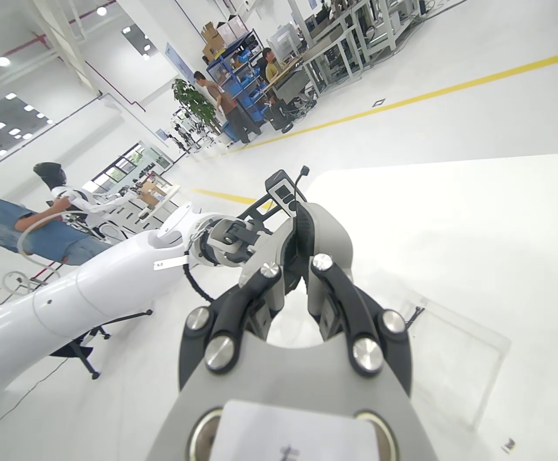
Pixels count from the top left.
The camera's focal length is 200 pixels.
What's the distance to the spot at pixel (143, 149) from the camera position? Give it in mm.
Approximately 5688 mm.
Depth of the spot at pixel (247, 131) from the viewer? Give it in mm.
Depth: 4854 mm.
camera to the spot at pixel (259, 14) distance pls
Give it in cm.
About 413.1 cm.
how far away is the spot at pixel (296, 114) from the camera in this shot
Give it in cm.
Roughly 367.3 cm from the viewpoint.
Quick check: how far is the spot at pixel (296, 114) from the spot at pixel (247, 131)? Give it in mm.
It's about 1712 mm.
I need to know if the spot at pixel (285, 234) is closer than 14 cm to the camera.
yes
